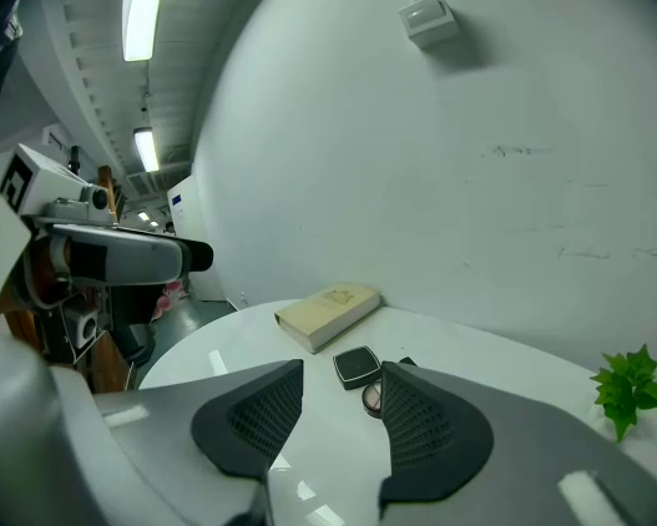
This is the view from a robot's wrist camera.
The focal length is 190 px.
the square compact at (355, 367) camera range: 26.1 cm
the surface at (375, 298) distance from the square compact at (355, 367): 20.8 cm
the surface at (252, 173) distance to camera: 82.9 cm
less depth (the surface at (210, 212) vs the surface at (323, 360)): The surface at (323, 360)
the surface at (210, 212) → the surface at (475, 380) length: 239.4 cm
